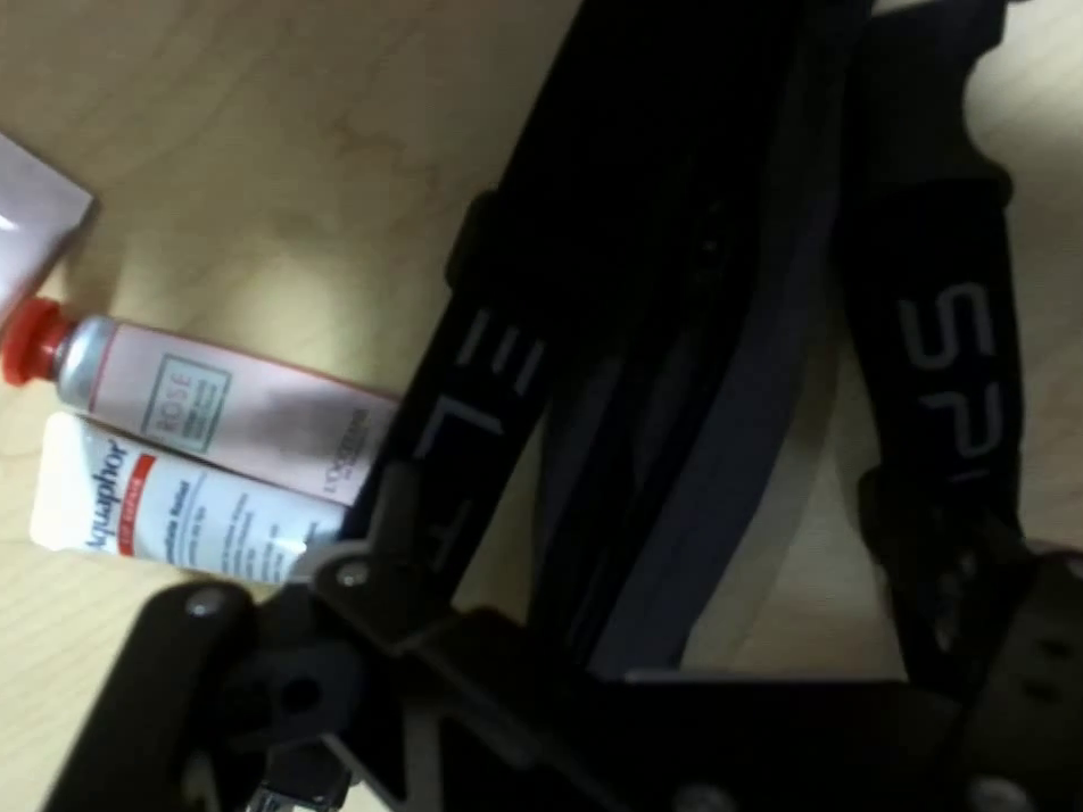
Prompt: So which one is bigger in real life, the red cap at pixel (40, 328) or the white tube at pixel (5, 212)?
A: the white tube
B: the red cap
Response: A

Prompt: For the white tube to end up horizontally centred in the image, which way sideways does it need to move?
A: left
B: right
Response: B

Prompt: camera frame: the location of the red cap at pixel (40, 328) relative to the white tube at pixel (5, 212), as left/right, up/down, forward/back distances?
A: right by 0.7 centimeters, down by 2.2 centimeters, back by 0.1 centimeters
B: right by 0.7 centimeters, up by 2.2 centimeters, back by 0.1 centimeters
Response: A

